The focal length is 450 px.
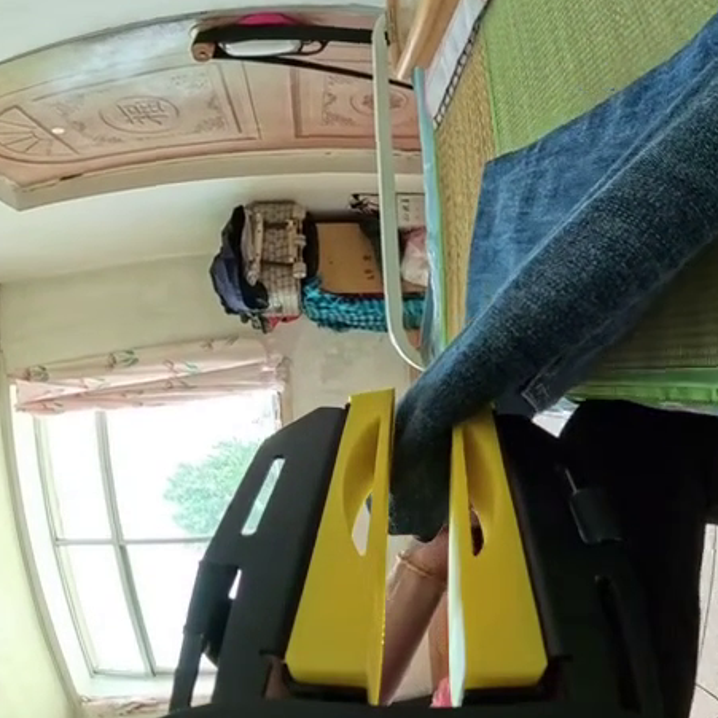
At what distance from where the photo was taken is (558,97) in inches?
17.71

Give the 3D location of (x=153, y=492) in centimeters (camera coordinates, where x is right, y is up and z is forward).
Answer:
(-177.8, -108.7, 351.9)

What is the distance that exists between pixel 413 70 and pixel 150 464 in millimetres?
3544

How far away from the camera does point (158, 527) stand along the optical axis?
11.586ft

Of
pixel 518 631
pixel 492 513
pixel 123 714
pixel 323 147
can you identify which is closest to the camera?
pixel 518 631

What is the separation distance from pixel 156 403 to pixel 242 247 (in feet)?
5.100

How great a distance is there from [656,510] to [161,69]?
1842 millimetres

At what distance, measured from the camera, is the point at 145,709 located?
10.331ft

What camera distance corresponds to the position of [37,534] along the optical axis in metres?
3.337

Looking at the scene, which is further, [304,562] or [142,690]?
[142,690]

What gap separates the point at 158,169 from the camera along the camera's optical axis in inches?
84.49

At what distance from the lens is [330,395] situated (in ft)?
10.820

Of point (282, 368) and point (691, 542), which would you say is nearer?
point (691, 542)

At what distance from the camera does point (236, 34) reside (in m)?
1.158

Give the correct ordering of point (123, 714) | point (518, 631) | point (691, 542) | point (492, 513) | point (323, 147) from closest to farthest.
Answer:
point (518, 631) < point (492, 513) < point (691, 542) < point (323, 147) < point (123, 714)

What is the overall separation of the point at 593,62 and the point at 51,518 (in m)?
4.732

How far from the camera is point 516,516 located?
3.04 inches

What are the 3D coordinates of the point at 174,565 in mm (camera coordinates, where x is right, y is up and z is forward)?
(-1691, -1774, 3548)

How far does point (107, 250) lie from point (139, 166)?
1113 millimetres

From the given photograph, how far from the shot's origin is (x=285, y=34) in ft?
3.804

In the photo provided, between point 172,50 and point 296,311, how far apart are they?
1.775 m

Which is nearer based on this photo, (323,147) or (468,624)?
(468,624)

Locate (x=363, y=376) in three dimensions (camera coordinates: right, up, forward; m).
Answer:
(0.033, -0.131, 3.400)
